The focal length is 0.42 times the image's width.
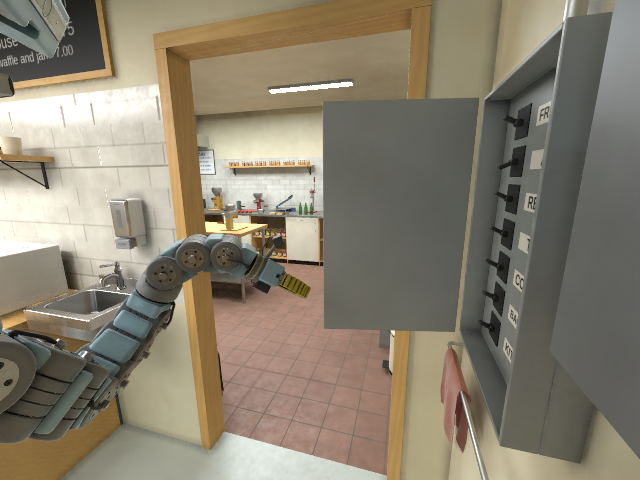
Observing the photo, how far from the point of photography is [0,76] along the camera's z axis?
0.34m

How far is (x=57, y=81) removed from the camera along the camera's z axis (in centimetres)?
138.7

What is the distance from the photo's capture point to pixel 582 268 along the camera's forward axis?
0.887 feet

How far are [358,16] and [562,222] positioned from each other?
3.258 ft

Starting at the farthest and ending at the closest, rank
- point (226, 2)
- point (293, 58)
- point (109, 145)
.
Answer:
point (293, 58) > point (109, 145) > point (226, 2)

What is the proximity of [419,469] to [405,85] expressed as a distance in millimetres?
4222

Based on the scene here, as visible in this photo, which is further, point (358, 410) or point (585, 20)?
point (358, 410)

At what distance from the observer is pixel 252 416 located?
6.190ft

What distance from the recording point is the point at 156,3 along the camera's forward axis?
3.886ft

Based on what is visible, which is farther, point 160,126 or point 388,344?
point 388,344

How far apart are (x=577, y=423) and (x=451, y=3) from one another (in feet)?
3.72

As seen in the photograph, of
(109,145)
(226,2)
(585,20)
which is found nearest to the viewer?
(585,20)

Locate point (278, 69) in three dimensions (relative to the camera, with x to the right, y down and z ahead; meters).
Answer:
(-0.485, -1.992, 3.334)

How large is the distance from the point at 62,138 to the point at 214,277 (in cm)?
246.4

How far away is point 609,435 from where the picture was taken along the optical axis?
35.2 cm

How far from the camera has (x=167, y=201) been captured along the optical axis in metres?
1.38

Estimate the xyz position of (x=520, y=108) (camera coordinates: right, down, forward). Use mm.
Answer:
(386, -253, 550)

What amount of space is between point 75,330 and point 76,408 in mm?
1035

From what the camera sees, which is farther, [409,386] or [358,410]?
[358,410]

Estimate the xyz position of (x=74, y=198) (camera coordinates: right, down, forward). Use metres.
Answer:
(-1.330, -0.225, 1.546)

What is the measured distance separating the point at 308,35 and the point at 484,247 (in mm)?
1015

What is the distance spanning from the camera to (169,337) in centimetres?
157.1

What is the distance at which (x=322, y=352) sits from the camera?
256.6cm
